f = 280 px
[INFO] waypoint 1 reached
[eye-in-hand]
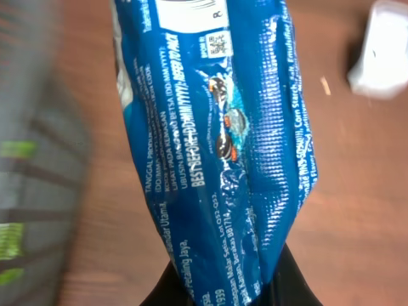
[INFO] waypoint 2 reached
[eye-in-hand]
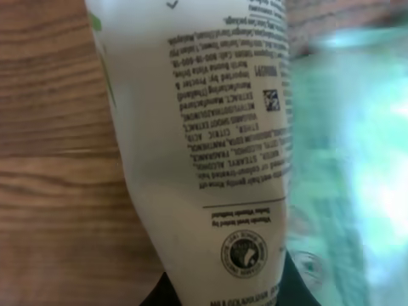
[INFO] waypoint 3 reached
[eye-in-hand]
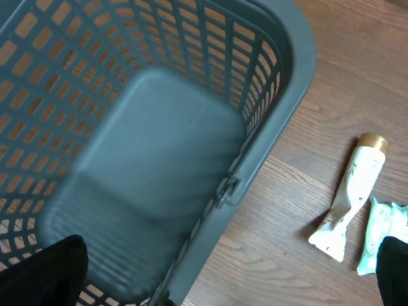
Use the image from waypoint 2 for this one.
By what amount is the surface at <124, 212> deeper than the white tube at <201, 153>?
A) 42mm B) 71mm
B
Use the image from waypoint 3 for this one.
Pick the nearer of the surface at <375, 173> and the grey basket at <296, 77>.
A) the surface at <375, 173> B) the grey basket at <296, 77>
B
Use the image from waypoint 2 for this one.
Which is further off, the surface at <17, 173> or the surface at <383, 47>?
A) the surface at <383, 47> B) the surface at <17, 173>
B
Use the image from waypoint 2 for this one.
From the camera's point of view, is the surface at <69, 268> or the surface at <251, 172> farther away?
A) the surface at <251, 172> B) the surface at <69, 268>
B
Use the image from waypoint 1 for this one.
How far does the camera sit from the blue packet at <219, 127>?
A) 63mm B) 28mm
A
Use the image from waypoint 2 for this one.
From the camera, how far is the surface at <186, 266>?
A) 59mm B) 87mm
A
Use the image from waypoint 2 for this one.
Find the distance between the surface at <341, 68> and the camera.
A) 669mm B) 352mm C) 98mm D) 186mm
C
